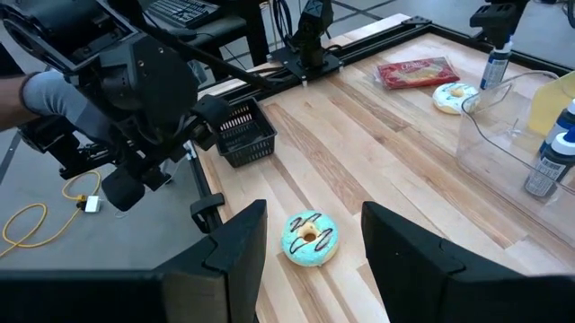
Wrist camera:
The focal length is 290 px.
**The bottle at <555, 161>: left or right of the hand?**
Right

**Under 17 cm from my fingertips to the mint-iced doughnut at <310, 236>? True or false?**
False

**From where this photo was taken, how far away is the bottle at <555, 161>? No need to be exact.**
Roughly 37 cm

